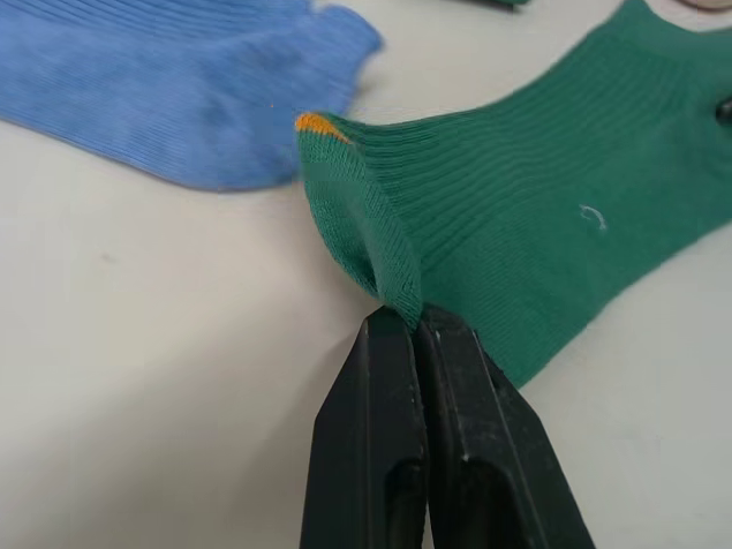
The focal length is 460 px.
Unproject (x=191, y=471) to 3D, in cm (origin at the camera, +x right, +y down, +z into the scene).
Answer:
(-3.3, 3.7, 8.5)

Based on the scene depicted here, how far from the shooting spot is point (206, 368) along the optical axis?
0.313 feet

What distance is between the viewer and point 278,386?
3.79 inches

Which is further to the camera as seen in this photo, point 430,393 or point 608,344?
point 608,344

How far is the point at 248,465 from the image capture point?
0.087 metres

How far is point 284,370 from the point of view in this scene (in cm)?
9.9

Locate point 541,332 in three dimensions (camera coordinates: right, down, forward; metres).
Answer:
(0.041, 0.014, 0.107)

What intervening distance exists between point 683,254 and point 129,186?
164mm

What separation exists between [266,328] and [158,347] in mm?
23

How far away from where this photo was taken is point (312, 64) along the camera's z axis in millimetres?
146

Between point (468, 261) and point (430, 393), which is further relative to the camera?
point (468, 261)

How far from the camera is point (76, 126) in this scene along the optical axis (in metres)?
0.118

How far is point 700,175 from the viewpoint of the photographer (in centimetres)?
15.6

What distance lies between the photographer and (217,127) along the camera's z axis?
0.125m

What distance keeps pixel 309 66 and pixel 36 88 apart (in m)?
0.076

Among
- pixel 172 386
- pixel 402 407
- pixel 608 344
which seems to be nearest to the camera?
pixel 402 407

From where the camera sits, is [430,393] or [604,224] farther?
[604,224]

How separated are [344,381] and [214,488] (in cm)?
3.8

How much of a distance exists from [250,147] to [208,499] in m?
0.086

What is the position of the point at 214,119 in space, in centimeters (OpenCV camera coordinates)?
(-4.2, -4.3, 12.6)

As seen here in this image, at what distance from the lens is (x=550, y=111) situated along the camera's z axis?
15.2 cm

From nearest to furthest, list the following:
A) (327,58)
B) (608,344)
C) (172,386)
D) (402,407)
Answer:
(402,407) → (172,386) → (608,344) → (327,58)

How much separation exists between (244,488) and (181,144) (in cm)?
8.7
